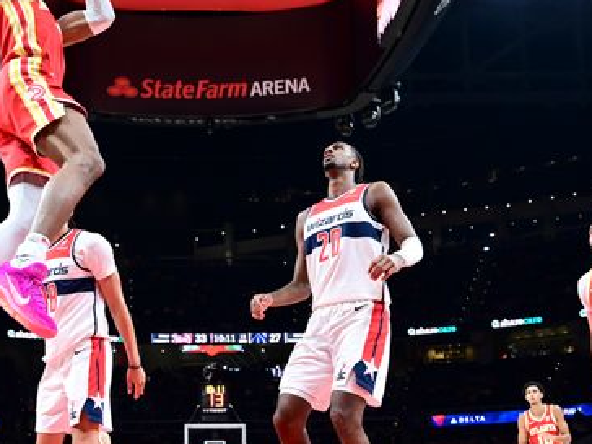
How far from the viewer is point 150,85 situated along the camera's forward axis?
289 inches

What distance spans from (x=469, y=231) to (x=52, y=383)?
29629 mm

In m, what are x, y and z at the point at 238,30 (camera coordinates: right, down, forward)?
(-0.41, -1.35, 7.55)

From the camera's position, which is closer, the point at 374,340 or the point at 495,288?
the point at 374,340

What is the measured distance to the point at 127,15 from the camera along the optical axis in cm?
739

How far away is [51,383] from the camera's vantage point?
6.26 m

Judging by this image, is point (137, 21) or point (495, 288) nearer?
point (137, 21)

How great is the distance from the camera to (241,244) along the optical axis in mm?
36955

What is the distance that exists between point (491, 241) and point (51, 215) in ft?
103

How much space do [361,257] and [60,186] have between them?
199cm

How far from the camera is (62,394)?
619cm

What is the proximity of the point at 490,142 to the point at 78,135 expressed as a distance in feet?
99.8

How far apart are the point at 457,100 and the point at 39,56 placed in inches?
837

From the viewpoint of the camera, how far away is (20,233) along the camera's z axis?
404cm

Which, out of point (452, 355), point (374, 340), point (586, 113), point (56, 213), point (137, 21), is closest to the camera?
point (56, 213)

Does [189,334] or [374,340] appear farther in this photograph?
[189,334]

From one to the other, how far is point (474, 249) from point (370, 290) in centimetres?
2963

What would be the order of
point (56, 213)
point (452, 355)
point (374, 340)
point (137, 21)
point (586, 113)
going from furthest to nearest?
point (452, 355) > point (586, 113) > point (137, 21) > point (374, 340) > point (56, 213)

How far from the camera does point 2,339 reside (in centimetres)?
3416

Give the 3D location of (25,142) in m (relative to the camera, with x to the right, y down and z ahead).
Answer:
(-1.07, -0.31, 4.21)

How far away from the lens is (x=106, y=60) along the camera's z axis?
7.28m

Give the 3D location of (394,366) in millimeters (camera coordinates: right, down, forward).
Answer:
(3257, 4809, 36362)

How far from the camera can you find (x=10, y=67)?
4.26 meters
